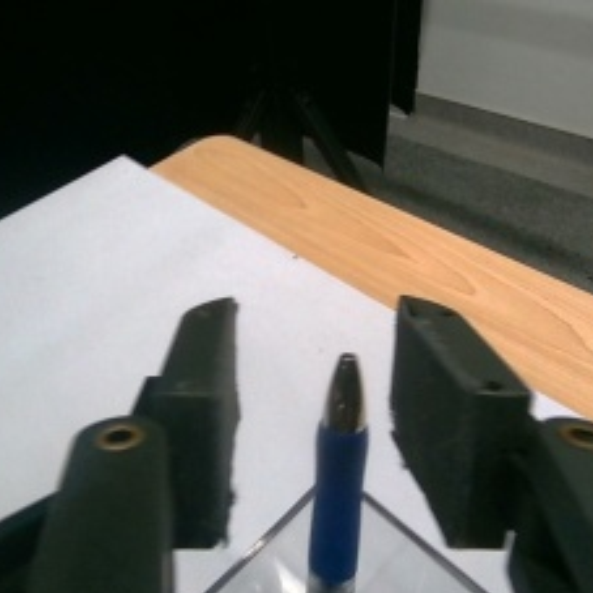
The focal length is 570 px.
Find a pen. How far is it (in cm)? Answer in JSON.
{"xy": [340, 432], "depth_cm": 12.1}
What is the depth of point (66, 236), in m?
0.396
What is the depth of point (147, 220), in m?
0.399
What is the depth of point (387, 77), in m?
1.213
